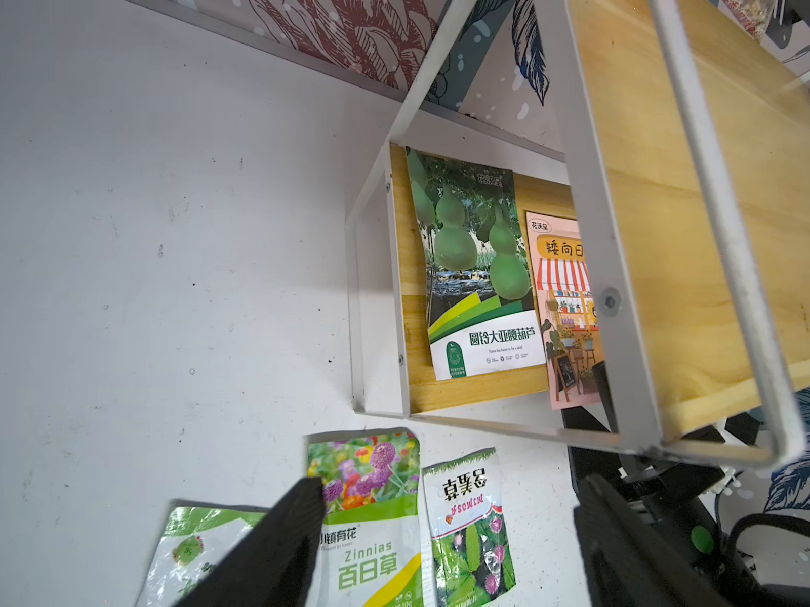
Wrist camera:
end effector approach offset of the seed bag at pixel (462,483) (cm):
20.6
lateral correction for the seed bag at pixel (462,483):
right
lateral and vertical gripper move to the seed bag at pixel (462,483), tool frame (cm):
right 1.3, then down 28.2
